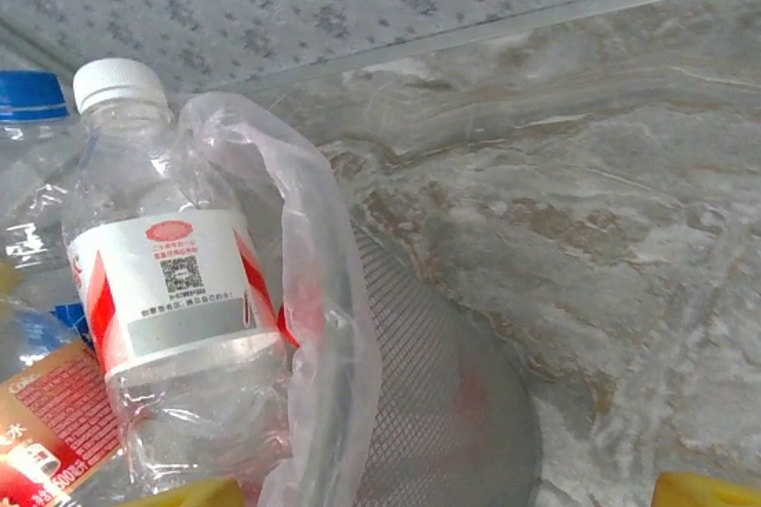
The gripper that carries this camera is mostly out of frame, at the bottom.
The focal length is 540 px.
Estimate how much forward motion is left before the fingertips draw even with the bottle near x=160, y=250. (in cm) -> 10.0 cm along the approach axis.
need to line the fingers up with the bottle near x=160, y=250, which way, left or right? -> Left, judging by the image.
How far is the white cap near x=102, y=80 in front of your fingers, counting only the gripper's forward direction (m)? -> About 0.147 m.
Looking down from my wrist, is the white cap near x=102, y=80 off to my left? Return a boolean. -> True
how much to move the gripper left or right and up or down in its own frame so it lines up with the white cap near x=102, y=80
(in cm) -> It's 12.9 cm to the left and 6.1 cm up in the gripper's frame.
